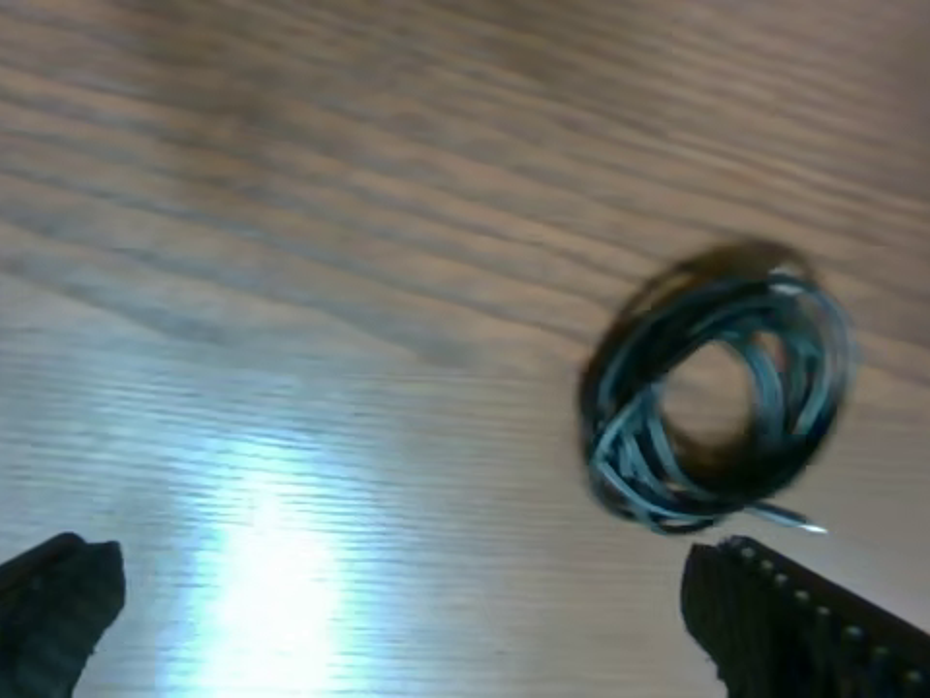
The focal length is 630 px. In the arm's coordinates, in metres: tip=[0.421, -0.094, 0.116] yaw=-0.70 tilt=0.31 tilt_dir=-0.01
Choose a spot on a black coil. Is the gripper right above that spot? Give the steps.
Black coil: at (741, 299)
Going straight down, the gripper lands at: (316, 359)
Gap right in the picture ≈ 0.153 m
Gap up in the picture ≈ 0.018 m
Picture right, in the arm's axes = (cos(yaw), sin(yaw)) = (cos(-0.70), sin(-0.70)) = (0.765, -0.644)
Picture up, in the arm's axes = (-sin(yaw), cos(yaw)) = (0.644, 0.765)
Move = gap right × picture right + gap up × picture up = 0.153 × (0.765, -0.644) + 0.018 × (0.644, 0.765) = (0.129, -0.085) m
Target = tip + move = (0.421, -0.094) + (0.129, -0.085) = (0.550, -0.179) m
Distance to move = √(0.129² + (-0.085)²) = 0.154 m
Lined up (within 0.02 m)? 0.154 ≥ 0.02, so no
